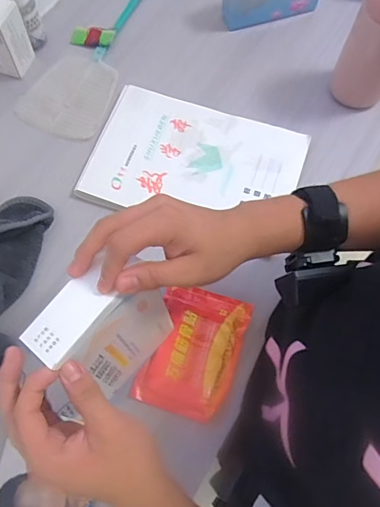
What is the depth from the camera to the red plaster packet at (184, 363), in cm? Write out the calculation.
Edges: (213, 292), (172, 413)
Real size across the line of sight ≈ 13.8 cm
Apparent size = √((213 - 172)² + (413 - 292)²) = 128 px
Focal length ≈ 410 px
Distance = focal length × real size / apparent size = 410 × 13.8 / 128 = 44.2 cm
